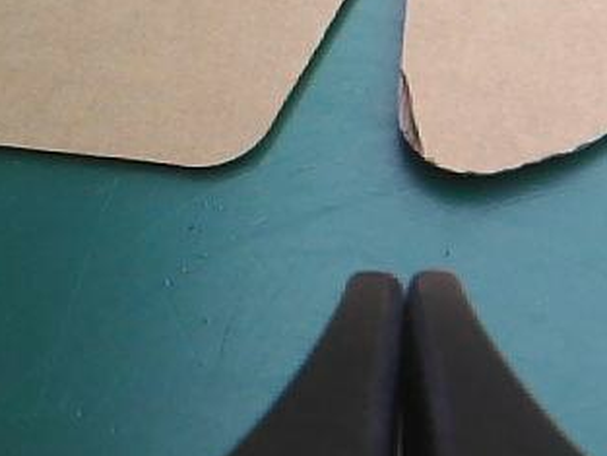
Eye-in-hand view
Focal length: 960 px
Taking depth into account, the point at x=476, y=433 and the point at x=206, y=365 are sixteen centimetres apart.
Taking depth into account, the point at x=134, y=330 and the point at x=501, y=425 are seventeen centimetres apart.
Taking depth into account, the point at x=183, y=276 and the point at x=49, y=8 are nine centimetres apart.
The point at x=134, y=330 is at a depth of twenty-five centimetres.
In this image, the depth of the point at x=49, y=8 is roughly twenty-seven centimetres.
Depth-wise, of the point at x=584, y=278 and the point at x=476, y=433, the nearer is the point at x=476, y=433.
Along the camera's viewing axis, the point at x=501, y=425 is nine centimetres out.
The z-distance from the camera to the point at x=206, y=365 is twenty-four centimetres.
